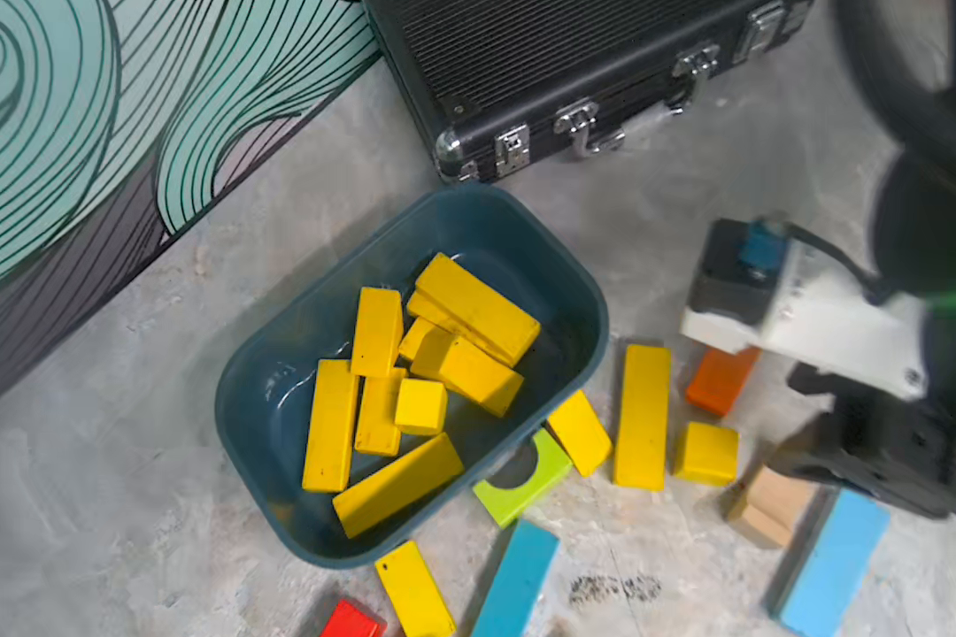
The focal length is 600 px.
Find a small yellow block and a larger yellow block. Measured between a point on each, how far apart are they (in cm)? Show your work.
Small yellow block: at (334, 385), depth: about 42.7 cm
Larger yellow block: at (641, 447), depth: about 38.2 cm
Gap in the image plane: about 20.7 cm
Depth gap = 42.7 - 38.2 = 4.5 cm
Total distance = sqrt(gap in the image plane^2 + depth gap^2) = sqrt(20.7^2 + 4.5^2) = 21.2 cm
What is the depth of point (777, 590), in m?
0.359
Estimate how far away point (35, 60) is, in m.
0.388
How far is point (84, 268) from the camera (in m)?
0.495
